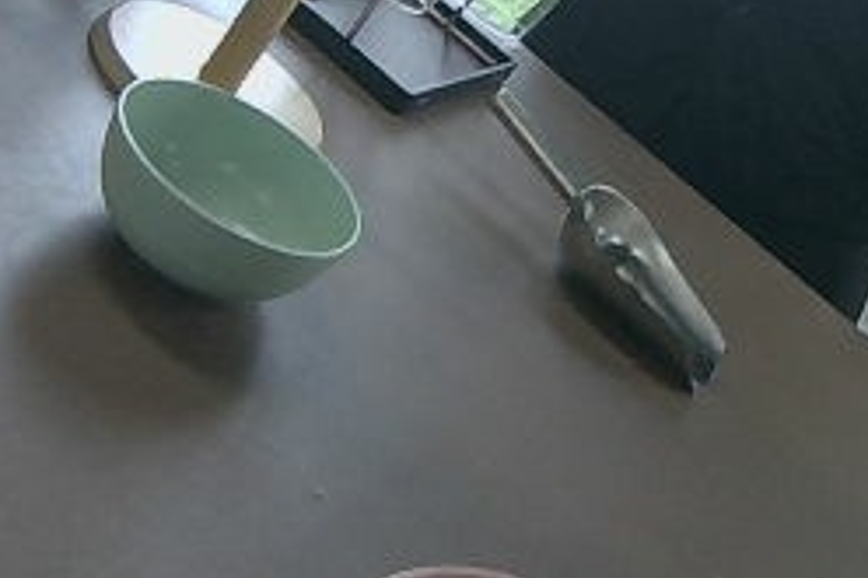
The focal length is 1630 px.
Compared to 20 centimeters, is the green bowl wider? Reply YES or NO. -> NO.
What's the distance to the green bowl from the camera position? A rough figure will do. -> Its depth is about 84 centimeters.
